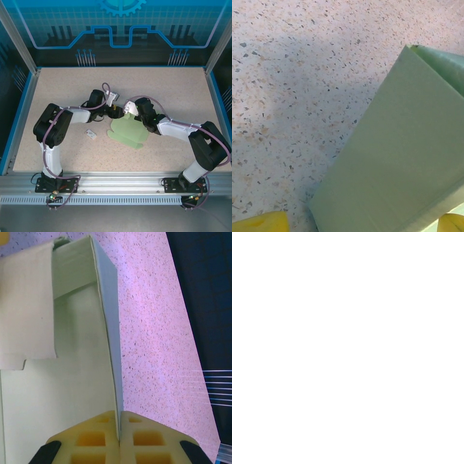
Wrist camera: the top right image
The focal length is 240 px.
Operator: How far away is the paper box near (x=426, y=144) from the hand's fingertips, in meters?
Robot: Approximately 0.043 m.
